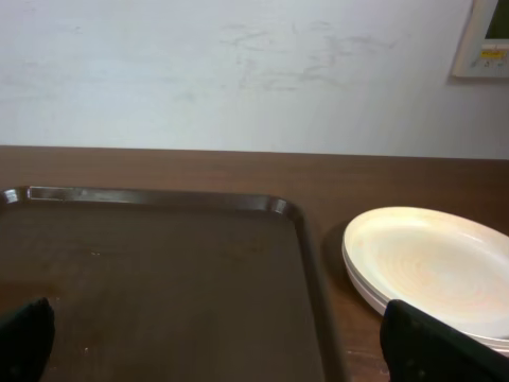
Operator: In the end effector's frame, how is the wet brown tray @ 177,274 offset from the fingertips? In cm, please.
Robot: You'd move 4.0cm left, 15.2cm down and 21.0cm forward.
